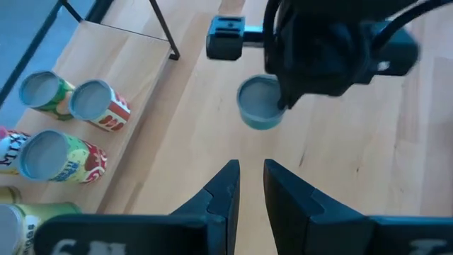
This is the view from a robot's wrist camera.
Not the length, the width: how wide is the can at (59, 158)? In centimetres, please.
About 6.2 centimetres.
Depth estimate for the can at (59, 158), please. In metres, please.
0.282 metres or so.
